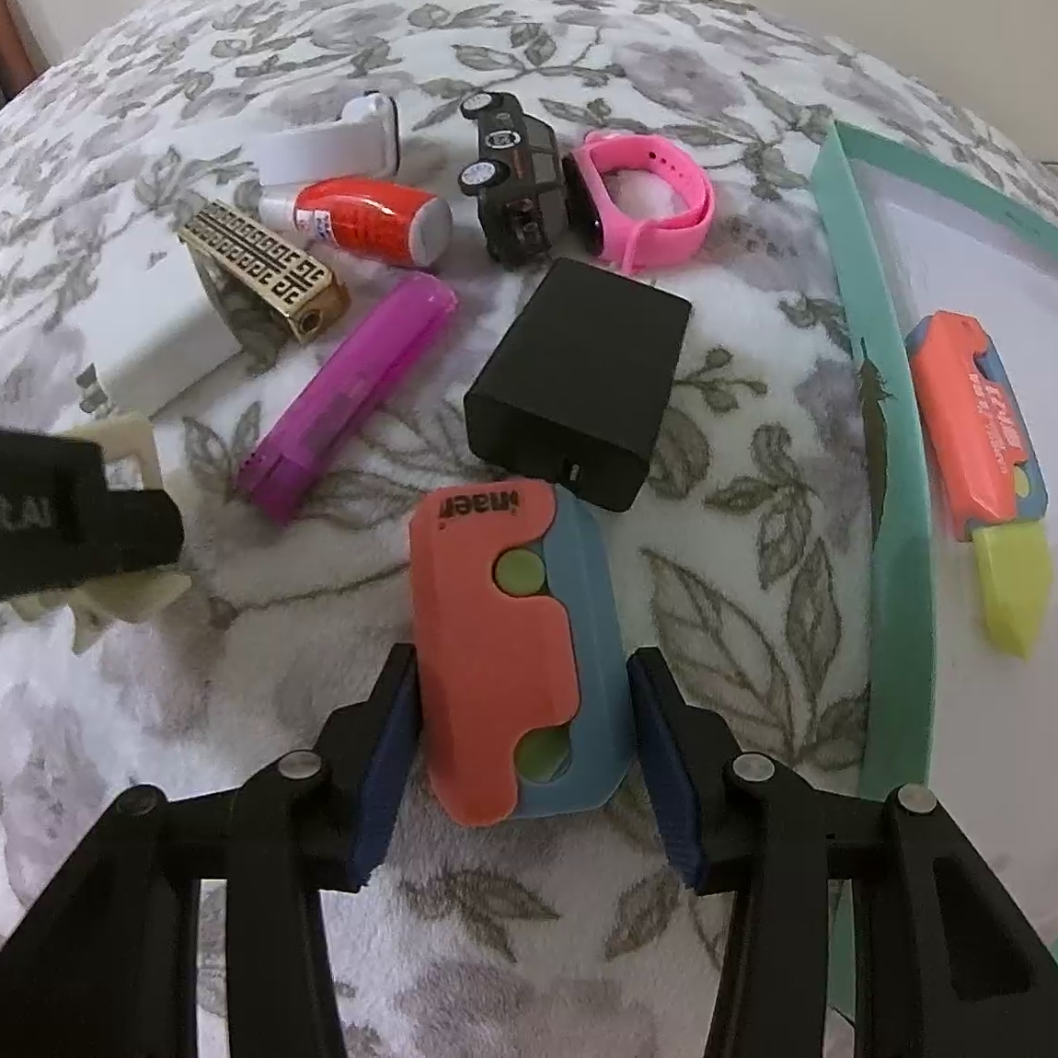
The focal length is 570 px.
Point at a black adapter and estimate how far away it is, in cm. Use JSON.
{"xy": [583, 386], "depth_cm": 11.8}
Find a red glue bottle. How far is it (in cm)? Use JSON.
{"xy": [372, 222], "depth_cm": 14.6}
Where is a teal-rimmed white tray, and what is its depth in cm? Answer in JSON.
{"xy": [868, 413], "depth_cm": 14.0}
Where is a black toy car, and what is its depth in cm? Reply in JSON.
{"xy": [520, 184], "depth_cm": 13.7}
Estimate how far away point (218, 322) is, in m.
0.137
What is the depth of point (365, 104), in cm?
15.0
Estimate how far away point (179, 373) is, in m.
0.141
